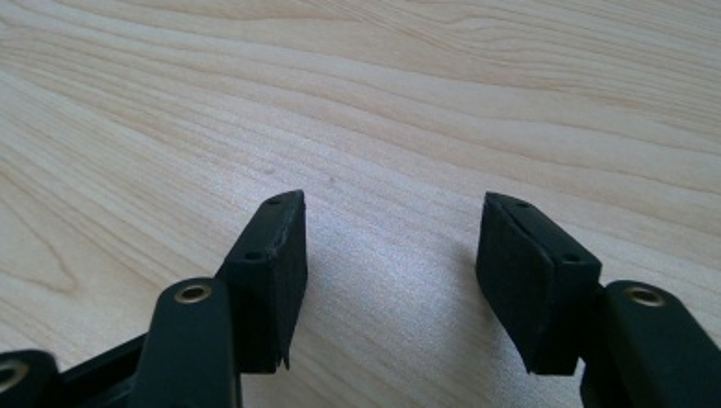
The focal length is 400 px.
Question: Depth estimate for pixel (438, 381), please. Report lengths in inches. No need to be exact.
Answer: 4 inches.

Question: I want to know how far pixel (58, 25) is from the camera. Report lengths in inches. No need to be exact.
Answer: 6 inches.

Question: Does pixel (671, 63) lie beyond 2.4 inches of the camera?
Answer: Yes.

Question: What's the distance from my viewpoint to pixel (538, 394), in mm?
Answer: 93 millimeters.

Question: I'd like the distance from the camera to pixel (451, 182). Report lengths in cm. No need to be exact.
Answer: 12 centimeters.

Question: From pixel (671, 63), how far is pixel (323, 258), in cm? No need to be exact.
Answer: 15 centimeters.

